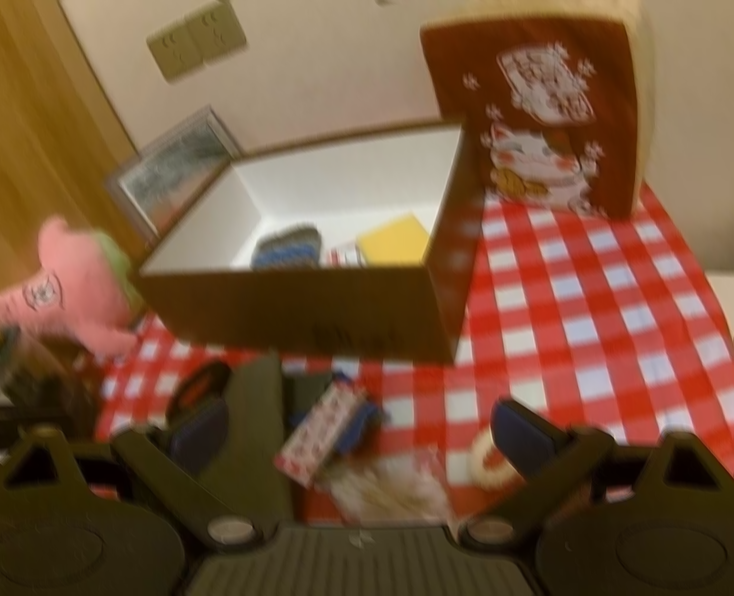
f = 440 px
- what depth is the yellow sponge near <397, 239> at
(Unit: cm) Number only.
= 46.5
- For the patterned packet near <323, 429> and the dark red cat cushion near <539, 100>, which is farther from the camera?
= dark red cat cushion
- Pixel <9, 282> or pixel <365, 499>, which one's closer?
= pixel <365, 499>
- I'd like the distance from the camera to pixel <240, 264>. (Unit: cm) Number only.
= 60.2
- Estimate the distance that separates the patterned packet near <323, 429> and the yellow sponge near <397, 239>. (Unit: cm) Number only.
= 22.3
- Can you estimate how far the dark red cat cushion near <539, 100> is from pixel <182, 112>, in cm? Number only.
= 61.1
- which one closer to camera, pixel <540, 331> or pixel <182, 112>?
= pixel <540, 331>
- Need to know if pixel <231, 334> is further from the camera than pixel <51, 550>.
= yes
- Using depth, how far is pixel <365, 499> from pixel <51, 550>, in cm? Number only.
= 27.2
